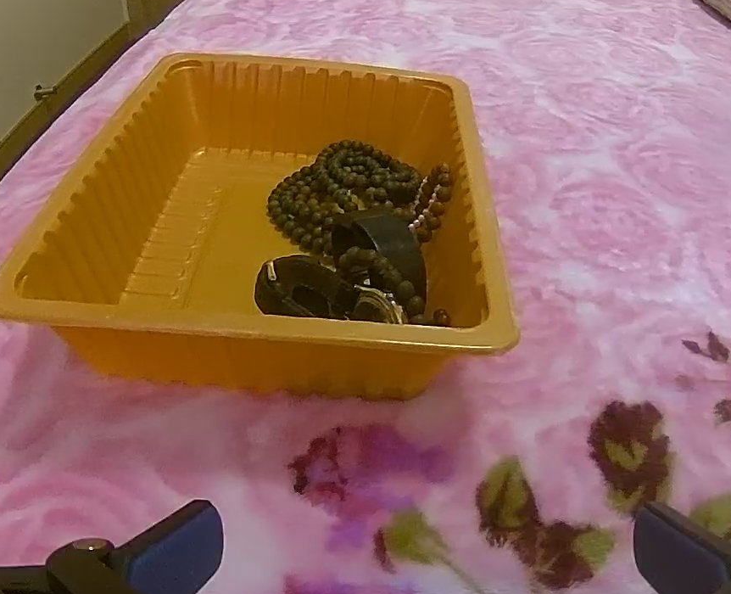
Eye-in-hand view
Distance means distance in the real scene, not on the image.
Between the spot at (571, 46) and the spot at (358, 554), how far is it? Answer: ~0.649 meters.
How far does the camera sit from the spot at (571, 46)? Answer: ~0.673 meters.
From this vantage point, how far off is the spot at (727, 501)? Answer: ~0.222 meters.
